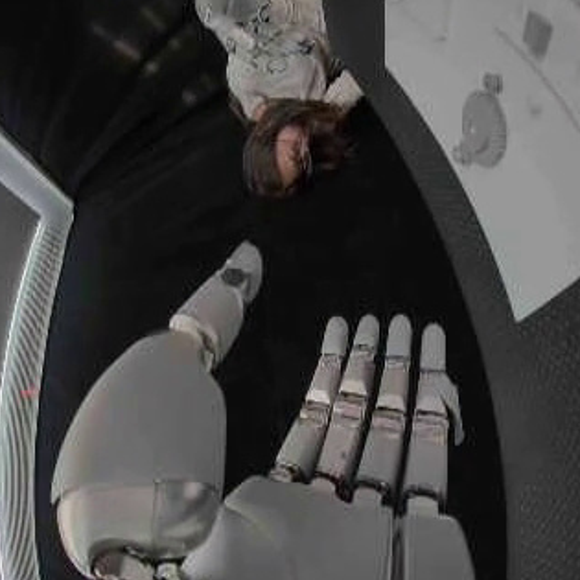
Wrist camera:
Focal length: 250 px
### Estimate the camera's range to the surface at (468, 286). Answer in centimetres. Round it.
30 centimetres

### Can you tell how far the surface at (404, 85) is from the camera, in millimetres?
323 millimetres

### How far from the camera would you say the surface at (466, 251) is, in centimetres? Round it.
29 centimetres

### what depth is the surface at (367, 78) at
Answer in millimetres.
456 millimetres

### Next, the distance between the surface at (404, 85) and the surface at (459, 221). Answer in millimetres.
182 millimetres

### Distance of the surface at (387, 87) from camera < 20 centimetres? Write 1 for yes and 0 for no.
0

